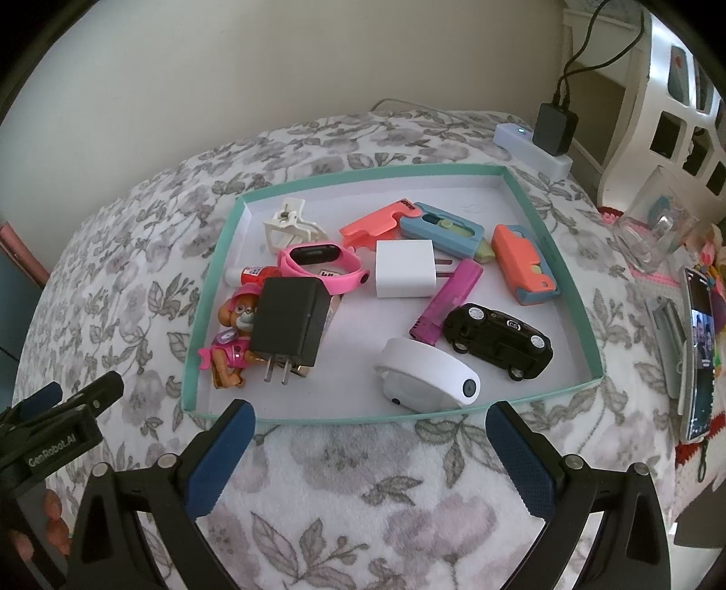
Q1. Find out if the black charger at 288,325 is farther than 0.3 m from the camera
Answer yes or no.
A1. No.

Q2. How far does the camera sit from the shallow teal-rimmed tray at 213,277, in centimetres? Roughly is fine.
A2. About 22 cm.

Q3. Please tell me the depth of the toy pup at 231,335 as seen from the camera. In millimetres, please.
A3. About 177 mm.

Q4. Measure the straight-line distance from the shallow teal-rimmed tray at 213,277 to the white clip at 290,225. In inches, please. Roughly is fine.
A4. About 3 in.

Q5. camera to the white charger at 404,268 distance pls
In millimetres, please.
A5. About 191 mm.

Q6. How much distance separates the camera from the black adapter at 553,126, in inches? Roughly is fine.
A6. About 9 in.

